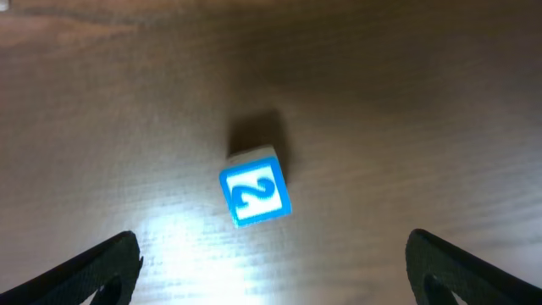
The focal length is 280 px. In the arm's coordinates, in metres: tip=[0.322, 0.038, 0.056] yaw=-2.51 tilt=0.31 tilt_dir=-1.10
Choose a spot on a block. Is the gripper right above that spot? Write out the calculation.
Block: pixel (252, 183)
Going straight down, the gripper lands at: (264, 212)
Gap right in the picture ~ -0.006 m
Gap up in the picture ~ 0.014 m
Picture right, in the arm's axes = (cos(yaw), sin(yaw)) = (cos(-2.51), sin(-2.51)) = (-0.807, -0.590)
Picture up, in the arm's axes = (-sin(yaw), cos(yaw)) = (0.590, -0.807)
Move = gap right * picture right + gap up * picture up = -0.006 * (-0.807, -0.590) + 0.014 * (0.590, -0.807) = (0.013, -0.008) m
Goal = tip + move = (0.322, 0.038) + (0.013, -0.008) = (0.335, 0.030) m
Distance to move = sqrt(0.013**2 + (-0.008)**2) = 0.015 m
Lined up (within 0.02 m)? 0.015 < 0.02, so yes
